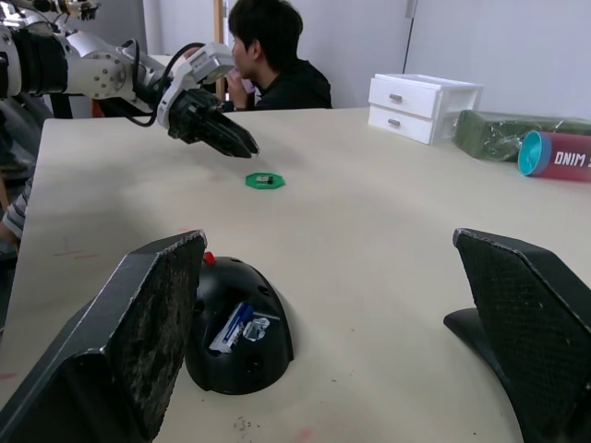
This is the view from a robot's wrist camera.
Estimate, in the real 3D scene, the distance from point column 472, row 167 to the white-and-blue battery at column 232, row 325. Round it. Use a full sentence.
distance from point column 472, row 167 to the white-and-blue battery at column 232, row 325 is roughly 0.52m
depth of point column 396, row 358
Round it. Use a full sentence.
The estimated depth of point column 396, row 358 from the camera is 0.21m.
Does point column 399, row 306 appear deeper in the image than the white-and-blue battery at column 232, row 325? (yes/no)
yes
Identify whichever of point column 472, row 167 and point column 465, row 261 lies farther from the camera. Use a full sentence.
Of point column 472, row 167 and point column 465, row 261, the one with the larger depth is point column 472, row 167.
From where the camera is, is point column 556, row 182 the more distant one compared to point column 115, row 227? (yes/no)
yes
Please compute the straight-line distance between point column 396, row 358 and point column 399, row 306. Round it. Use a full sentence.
The 3D distance between point column 396, row 358 and point column 399, row 306 comes to 0.05m.
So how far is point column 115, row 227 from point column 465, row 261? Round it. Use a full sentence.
The segment joining point column 115, row 227 and point column 465, row 261 has a length of 0.31m.
